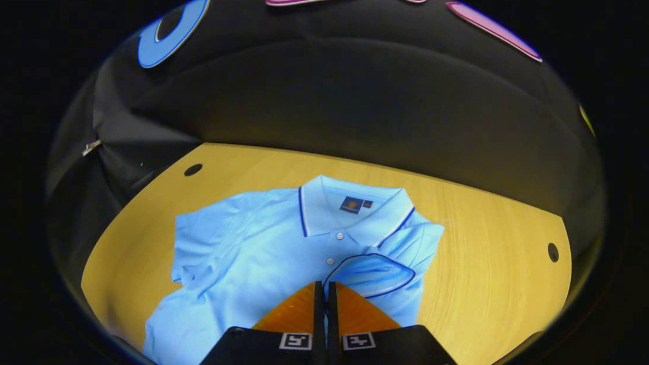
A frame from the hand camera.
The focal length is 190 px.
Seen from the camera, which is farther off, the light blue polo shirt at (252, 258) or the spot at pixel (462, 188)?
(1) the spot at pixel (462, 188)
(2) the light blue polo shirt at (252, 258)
1
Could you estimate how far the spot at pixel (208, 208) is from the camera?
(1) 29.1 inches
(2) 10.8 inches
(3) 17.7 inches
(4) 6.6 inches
2
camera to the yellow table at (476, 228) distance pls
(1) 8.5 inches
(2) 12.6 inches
1
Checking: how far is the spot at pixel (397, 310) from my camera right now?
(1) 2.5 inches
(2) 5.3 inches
2
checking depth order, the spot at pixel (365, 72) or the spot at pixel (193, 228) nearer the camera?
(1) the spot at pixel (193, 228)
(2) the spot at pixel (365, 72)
2
